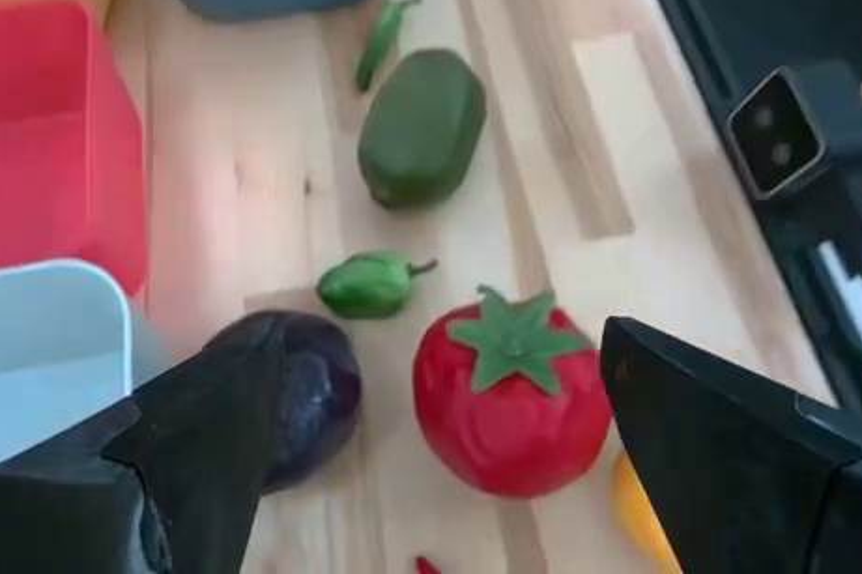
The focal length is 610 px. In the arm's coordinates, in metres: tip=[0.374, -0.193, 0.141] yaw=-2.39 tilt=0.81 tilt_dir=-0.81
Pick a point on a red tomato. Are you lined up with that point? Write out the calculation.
Red tomato: at (509, 391)
Going straight down, the gripper lands at: (421, 441)
Error right in the picture ≈ 0.026 m
Error up in the picture ≈ 0.010 m
Picture right, in the arm's axes = (cos(yaw), sin(yaw)) = (cos(-2.39), sin(-2.39)) = (-0.731, -0.683)
Picture up, in the arm's axes = (-sin(yaw), cos(yaw)) = (0.683, -0.731)
Move = error right × picture right + error up × picture up = 0.026 × (-0.731, -0.683) + 0.010 × (0.683, -0.731) = (-0.012, -0.025) m
Goal = tip + move = (0.374, -0.193) + (-0.012, -0.025) = (0.362, -0.218) m
Length of the move = √((-0.012)² + (-0.025)²) = 0.028 m
Lined up (within 0.02 m)? 0.028 ≥ 0.02, so no
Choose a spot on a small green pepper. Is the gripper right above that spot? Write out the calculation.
Small green pepper: at (373, 283)
Going straight down, the gripper lands at: (421, 441)
Error right in the picture ≈ -0.018 m
Error up in the picture ≈ 0.064 m
Picture right, in the arm's axes = (cos(yaw), sin(yaw)) = (cos(-2.39), sin(-2.39)) = (-0.731, -0.683)
Picture up, in the arm's axes = (-sin(yaw), cos(yaw)) = (0.683, -0.731)
Move = error right × picture right + error up × picture up = -0.018 × (-0.731, -0.683) + 0.064 × (0.683, -0.731) = (0.057, -0.034) m
Goal = tip + move = (0.374, -0.193) + (0.057, -0.034) = (0.431, -0.227) m
Length of the move = √(0.057² + (-0.034)²) = 0.066 m
Lined up (within 0.02 m)? 0.066 ≥ 0.02, so no
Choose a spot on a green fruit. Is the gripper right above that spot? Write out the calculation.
Green fruit: at (421, 126)
Going straight down, the gripper lands at: (421, 441)
Error right in the picture ≈ 0.002 m
Error up in the picture ≈ 0.122 m
Picture right, in the arm's axes = (cos(yaw), sin(yaw)) = (cos(-2.39), sin(-2.39)) = (-0.731, -0.683)
Picture up, in the arm's axes = (-sin(yaw), cos(yaw)) = (0.683, -0.731)
Move = error right × picture right + error up × picture up = 0.002 × (-0.731, -0.683) + 0.122 × (0.683, -0.731) = (0.082, -0.091) m
Goal = tip + move = (0.374, -0.193) + (0.082, -0.091) = (0.456, -0.284) m
Length of the move = √(0.082² + (-0.091)²) = 0.122 m
Lined up (within 0.02 m)? 0.122 ≥ 0.02, so no
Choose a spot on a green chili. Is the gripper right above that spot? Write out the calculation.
Green chili: at (382, 42)
Going straight down, the gripper lands at: (421, 441)
Error right in the picture ≈ -0.015 m
Error up in the picture ≈ 0.200 m
Picture right, in the arm's axes = (cos(yaw), sin(yaw)) = (cos(-2.39), sin(-2.39)) = (-0.731, -0.683)
Picture up, in the arm's axes = (-sin(yaw), cos(yaw)) = (0.683, -0.731)
Move = error right × picture right + error up × picture up = -0.015 × (-0.731, -0.683) + 0.200 × (0.683, -0.731) = (0.148, -0.136) m
Goal = tip + move = (0.374, -0.193) + (0.148, -0.136) = (0.522, -0.329) m
Length of the move = √(0.148² + (-0.136)²) = 0.201 m
Lined up (within 0.02 m)? 0.201 ≥ 0.02, so no
